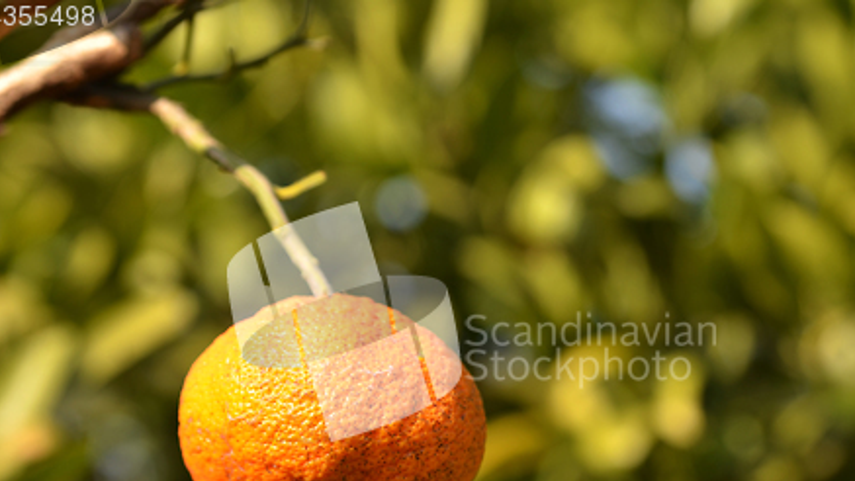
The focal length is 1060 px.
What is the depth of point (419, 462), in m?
0.22
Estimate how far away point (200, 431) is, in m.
0.23
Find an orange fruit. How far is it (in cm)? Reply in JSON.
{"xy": [292, 433], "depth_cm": 21.8}
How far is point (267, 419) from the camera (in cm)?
21.9
